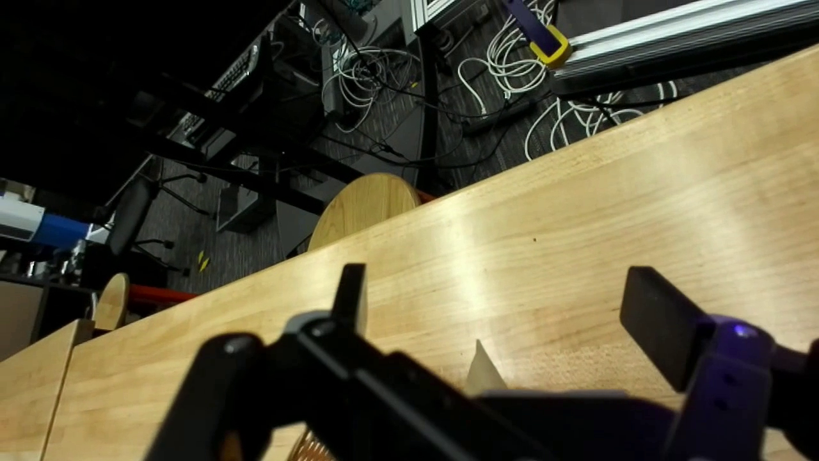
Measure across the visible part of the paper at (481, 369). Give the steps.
Actual size: about 1.5 cm
Opposite edges: (465, 379), (493, 363)
Apparent size = sqrt((493 - 465)^2 + (379 - 363)^2) = 32 px
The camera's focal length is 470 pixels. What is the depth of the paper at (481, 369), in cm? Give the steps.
Distance from the camera = focal length * actual size / apparent size = 470 * 1.5 / 32 = 22.0 cm
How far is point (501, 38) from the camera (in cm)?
169.0
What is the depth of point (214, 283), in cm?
247.9
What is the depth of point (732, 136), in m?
0.24
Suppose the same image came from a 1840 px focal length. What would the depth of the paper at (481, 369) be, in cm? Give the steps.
Distance from the camera = focal length * actual size / apparent size = 1840 * 1.5 / 32 = 86.2 cm
